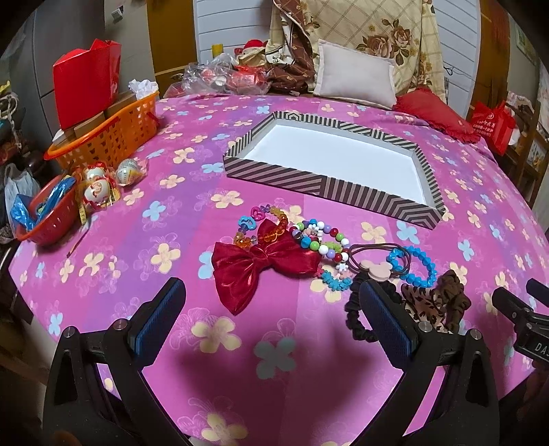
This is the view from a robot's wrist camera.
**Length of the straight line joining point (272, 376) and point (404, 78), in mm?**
~1291 millimeters

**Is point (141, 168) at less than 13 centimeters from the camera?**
no

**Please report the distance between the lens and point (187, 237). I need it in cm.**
~24.0 centimeters

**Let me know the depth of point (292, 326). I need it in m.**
~0.171 meters

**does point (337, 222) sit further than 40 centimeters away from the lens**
no

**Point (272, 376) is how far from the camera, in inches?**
~5.5 inches

